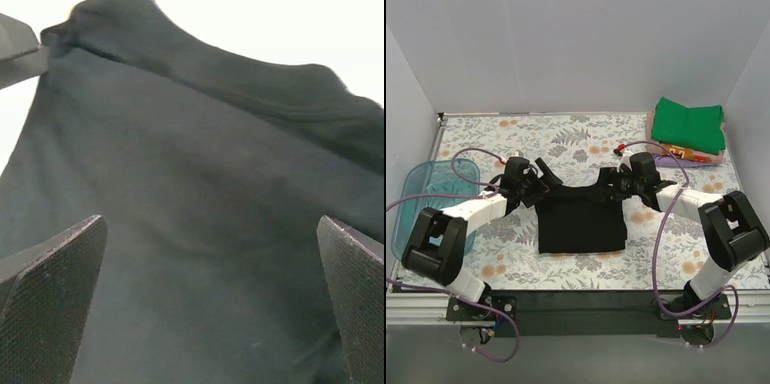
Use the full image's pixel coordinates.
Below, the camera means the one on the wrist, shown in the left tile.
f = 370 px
What lateral offset do the fingertips have to make up to be aligned with the cloth seen at x=224, y=219?
=> 6 mm right
How much does the wrist need to advance for the fingertips to be even with the cloth seen at x=224, y=219?
1. 24 mm 2. 39 mm
=> 1.
